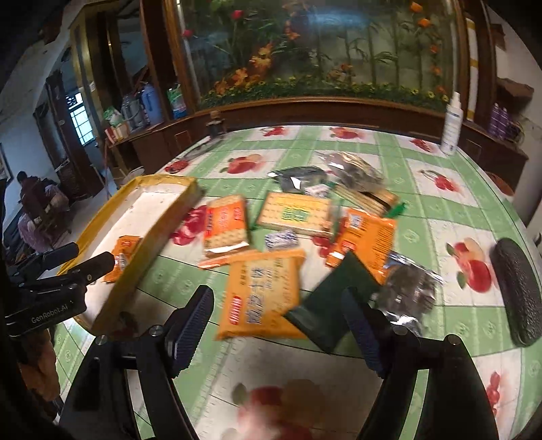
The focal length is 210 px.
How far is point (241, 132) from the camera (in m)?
0.587
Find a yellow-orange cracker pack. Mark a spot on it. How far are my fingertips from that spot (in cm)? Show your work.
Where the fingertips would meet: pixel (278, 290), depth ≈ 12.9 cm
Yellow-orange cracker pack: pixel (261, 294), depth ≈ 18.1 cm
Forward = object depth − fingertip depth = 18.1 − 12.9 = 5.2 cm
Right of the fingertips ≈ -1.5 cm
Down from the fingertips ≈ 1.9 cm
Distance = √(forward² + right² + down²) = √(5.2² + (-1.5)² + 1.9²) = 5.7 cm
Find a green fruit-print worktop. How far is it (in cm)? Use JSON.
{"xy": [440, 217], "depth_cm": 23.7}
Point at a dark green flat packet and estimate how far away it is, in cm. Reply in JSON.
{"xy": [330, 308], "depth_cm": 16.4}
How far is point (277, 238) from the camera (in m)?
0.234
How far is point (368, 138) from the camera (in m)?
0.443
